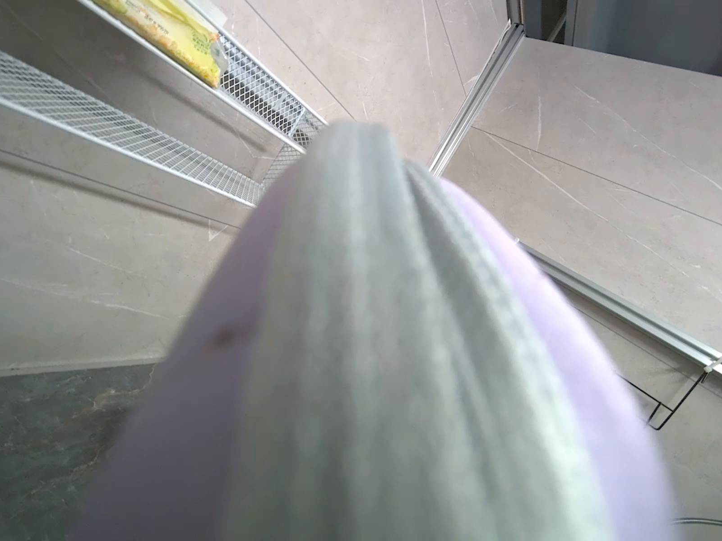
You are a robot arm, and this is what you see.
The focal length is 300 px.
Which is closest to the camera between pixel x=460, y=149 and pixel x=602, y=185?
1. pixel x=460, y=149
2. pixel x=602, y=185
2.

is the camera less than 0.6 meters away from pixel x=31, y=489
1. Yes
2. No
1.

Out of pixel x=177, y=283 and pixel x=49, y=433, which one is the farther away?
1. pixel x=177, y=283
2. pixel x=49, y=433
1.

